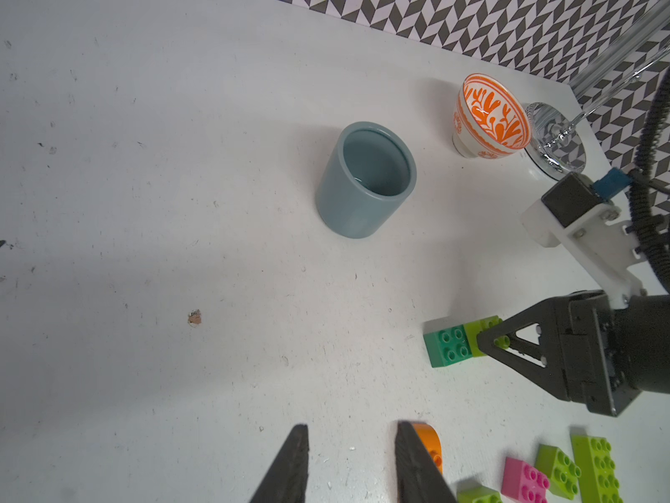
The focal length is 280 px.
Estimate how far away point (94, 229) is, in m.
0.217
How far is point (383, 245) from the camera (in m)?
0.309
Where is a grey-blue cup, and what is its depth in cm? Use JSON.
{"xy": [371, 173], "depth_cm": 29.1}
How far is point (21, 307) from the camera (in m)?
0.188
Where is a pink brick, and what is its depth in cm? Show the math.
Location: (524, 484)
Opposite edges: (503, 478), (549, 485)
Apparent span = √((549 - 503)² + (485 - 478)²) = 47 px
Actual span ≈ 4.3 cm
Distance from the camera = focal length × actual span / apparent span = 280 × 4.3 / 47 = 25.6 cm
